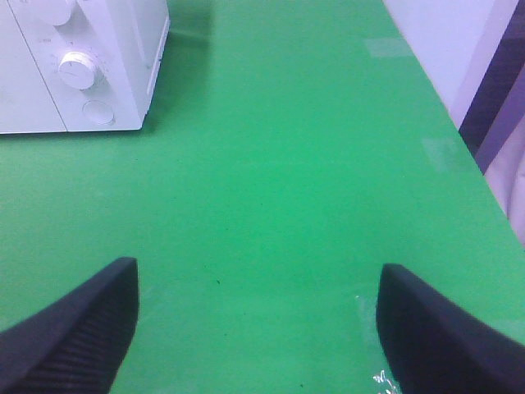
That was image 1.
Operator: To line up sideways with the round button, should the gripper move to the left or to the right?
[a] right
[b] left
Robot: [b]
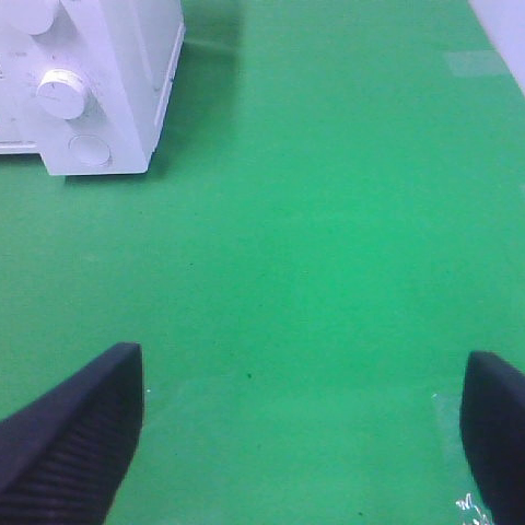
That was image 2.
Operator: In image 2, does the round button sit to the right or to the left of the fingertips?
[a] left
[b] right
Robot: [a]
